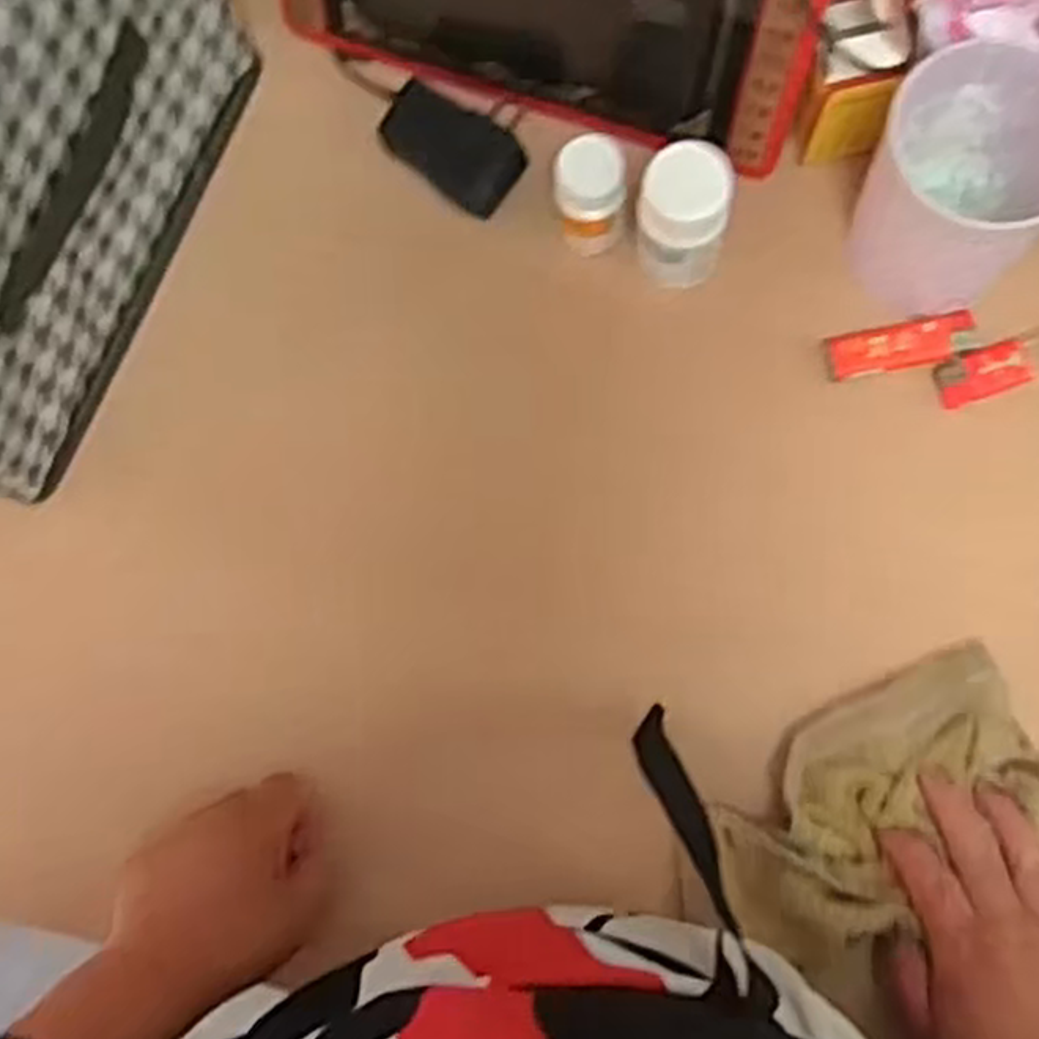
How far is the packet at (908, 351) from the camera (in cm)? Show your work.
Endpoints: (822, 354), (974, 328)
True span ≈ 8.0 cm
Apparent span = √((974 - 822)² + (354 - 328)²) = 154 px
Focal length ≈ 1150 px
Depth = focal length · true span / apparent span = 1150 · 8.0 / 154 = 59.7 cm
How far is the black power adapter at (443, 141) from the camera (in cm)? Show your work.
Endpoints: (389, 98), (514, 188)
True span ≈ 8.1 cm
Apparent span = √((514 - 389)² + (188 - 98)²) = 154 px
Depth = focal length · true span / apparent span = 1150 · 8.1 / 154 = 60.5 cm
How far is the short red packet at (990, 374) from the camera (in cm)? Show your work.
Endpoints: (935, 387), (1033, 358)
True span ≈ 5.3 cm
Apparent span = √((1033 - 935)² + (387 - 358)²) = 102 px
Depth = focal length · true span / apparent span = 1150 · 5.3 / 102 = 59.8 cm
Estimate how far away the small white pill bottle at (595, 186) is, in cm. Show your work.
Endpoints: (589, 131), (589, 254)
True span ≈ 6.1 cm
Apparent span = 254 - 131 = 123 px
Depth = focal length · true span / apparent span = 1150 · 6.1 / 123 = 57.0 cm
